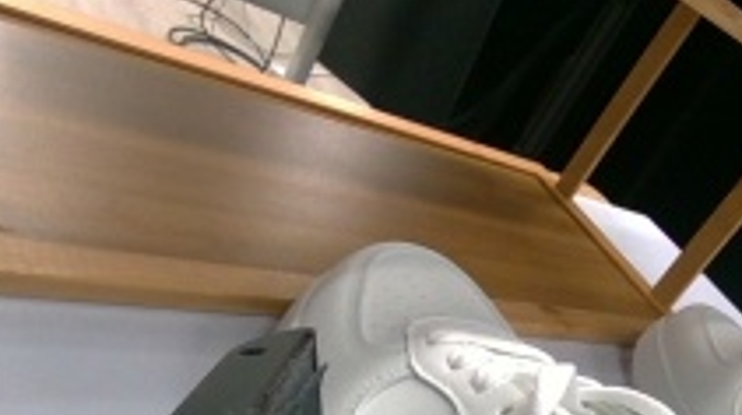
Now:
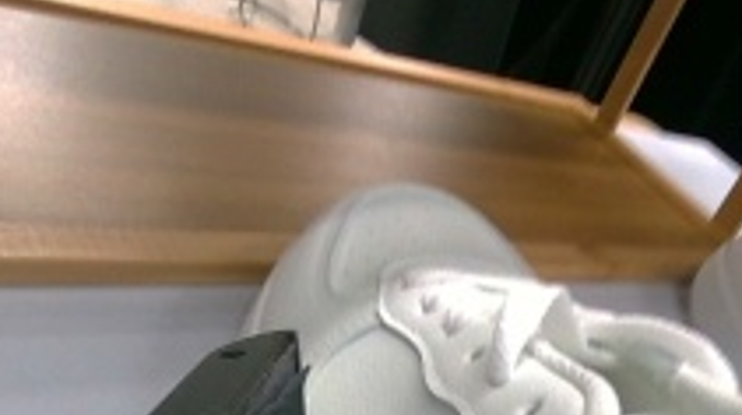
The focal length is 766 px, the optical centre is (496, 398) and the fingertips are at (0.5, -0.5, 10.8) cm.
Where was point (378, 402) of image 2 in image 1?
out of view
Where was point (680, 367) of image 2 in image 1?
out of view
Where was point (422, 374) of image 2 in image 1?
out of view
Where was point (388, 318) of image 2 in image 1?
[420, 370]
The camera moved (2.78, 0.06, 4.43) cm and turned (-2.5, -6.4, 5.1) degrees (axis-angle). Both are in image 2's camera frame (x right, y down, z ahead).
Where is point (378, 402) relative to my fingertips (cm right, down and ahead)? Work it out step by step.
Same point in image 1: out of view, so can't triangulate
Estimated depth: about 15.8 cm
Right of the camera = (x - centre x) * depth / focal length = (378 - 496) * 15.8 / 766 = -2.4 cm
Down from the camera = (y - centre y) * depth / focal length = (402 - 398) * 15.8 / 766 = 0.1 cm
From the fingertips = (right, down, depth) - fingertips = (-2.4, 0.1, 15.8) - (0.5, -0.5, 10.8) = (-2.9, 0.6, 5.0) cm
Between the fingers? no
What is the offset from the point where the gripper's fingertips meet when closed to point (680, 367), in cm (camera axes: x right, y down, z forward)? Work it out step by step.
Same point in image 1: out of view, so can't triangulate
Estimated depth: about 16.9 cm
Right of the camera = (x - centre x) * depth / focal length = (680 - 496) * 16.9 / 766 = 4.1 cm
Down from the camera = (y - centre y) * depth / focal length = (367 - 398) * 16.9 / 766 = -0.7 cm
From the fingertips = (right, down, depth) - fingertips = (4.1, -0.7, 16.9) - (0.5, -0.5, 10.8) = (3.6, -0.2, 6.1) cm
Between the fingers? no
